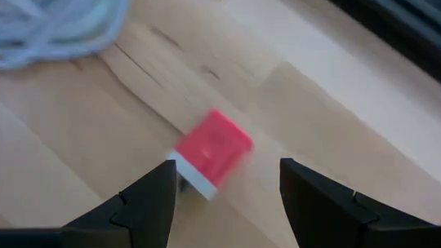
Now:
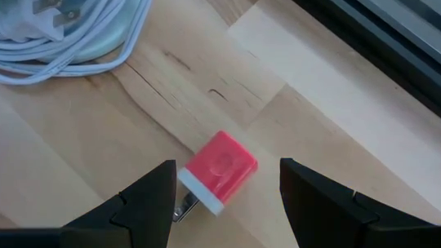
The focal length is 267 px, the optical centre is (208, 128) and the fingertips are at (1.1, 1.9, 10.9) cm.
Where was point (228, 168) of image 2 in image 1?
[222, 151]
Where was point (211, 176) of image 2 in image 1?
[204, 160]
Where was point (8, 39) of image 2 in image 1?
out of view
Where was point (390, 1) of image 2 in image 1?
out of view
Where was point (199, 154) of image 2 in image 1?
[190, 136]
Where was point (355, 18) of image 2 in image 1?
out of view
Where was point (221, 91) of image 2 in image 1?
[213, 70]
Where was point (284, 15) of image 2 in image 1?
out of view
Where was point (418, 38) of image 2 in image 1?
[431, 9]
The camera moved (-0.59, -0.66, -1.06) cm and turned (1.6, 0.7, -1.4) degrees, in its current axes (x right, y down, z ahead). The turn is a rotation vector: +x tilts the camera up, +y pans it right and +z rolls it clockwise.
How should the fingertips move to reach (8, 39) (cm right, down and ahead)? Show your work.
Same point in image 1: out of view, so can't triangulate
Depth ≈ 14.4 cm
Right of the camera ≈ -10.9 cm
Down from the camera ≈ -4.9 cm
From the fingertips = (right, down, depth) - fingertips = (-10.9, -4.9, 14.4) - (1.1, 1.9, 10.9) = (-12.0, -6.8, 3.5) cm
Between the fingers? no
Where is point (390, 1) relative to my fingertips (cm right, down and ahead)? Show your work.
Same point in image 1: out of view, so can't triangulate
Depth ≈ 17.9 cm
Right of the camera ≈ 12.5 cm
Down from the camera ≈ -8.7 cm
From the fingertips = (right, down, depth) - fingertips = (12.5, -8.7, 17.9) - (1.1, 1.9, 10.9) = (11.4, -10.6, 7.0) cm
Between the fingers? no
